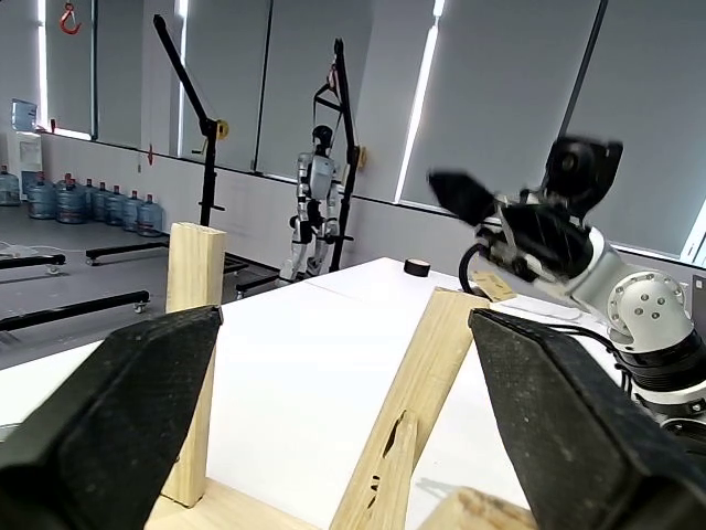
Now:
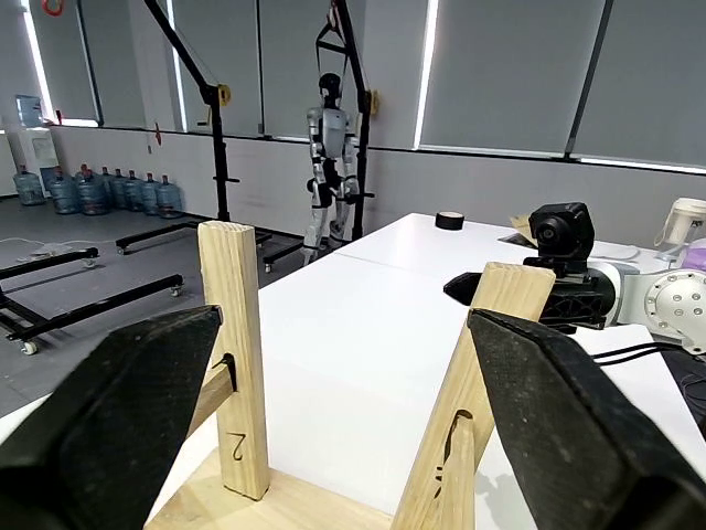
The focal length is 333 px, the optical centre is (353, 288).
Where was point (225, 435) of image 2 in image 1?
hidden
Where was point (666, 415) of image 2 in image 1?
hidden
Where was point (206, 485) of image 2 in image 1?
hidden
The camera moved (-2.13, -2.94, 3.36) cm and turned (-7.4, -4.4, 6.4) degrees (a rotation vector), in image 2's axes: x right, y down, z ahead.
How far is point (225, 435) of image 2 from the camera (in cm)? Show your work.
In image 1: hidden, so can't triangulate
Depth by eye ≈ 25.4 cm
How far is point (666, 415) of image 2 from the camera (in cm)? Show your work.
In image 1: hidden, so can't triangulate
Depth by eye ≈ 40.7 cm
